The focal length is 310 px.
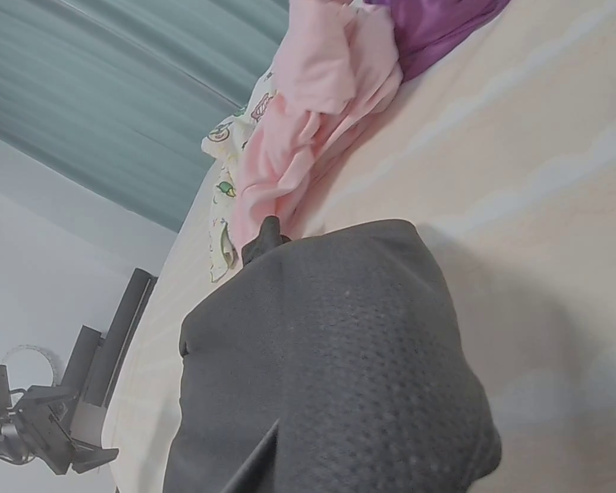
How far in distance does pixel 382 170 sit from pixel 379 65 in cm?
8.1

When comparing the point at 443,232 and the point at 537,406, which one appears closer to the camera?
the point at 537,406

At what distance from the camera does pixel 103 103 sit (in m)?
1.743

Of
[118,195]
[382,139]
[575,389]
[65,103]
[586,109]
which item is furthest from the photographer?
[118,195]

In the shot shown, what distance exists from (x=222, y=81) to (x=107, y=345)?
83.46 inches

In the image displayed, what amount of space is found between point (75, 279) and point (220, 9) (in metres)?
2.313

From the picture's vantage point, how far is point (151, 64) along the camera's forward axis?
1517 millimetres

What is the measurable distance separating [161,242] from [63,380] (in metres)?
1.433

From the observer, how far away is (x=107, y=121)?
186.2 centimetres

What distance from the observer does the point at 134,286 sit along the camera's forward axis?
245.9 cm

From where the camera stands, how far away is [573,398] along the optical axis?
0.063m

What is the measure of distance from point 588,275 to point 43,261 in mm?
3079

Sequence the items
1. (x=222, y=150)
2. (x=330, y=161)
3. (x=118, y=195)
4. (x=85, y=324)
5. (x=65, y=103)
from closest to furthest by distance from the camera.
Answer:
(x=330, y=161), (x=222, y=150), (x=65, y=103), (x=85, y=324), (x=118, y=195)

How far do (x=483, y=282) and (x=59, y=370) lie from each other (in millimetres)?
2959

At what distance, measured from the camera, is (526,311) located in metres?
0.087

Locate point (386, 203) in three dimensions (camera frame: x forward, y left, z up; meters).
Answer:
(0.182, -0.047, 0.026)

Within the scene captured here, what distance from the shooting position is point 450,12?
0.578 ft

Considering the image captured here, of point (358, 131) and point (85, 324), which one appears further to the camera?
point (85, 324)

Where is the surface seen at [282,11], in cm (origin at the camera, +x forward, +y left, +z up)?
(125.3, 13.0, 111.9)

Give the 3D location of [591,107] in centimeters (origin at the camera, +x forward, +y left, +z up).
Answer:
(8.9, -11.4, 5.6)

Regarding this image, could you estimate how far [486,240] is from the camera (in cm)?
11.3

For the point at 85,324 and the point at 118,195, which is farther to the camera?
the point at 118,195

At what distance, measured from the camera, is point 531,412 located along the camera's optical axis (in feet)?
0.233
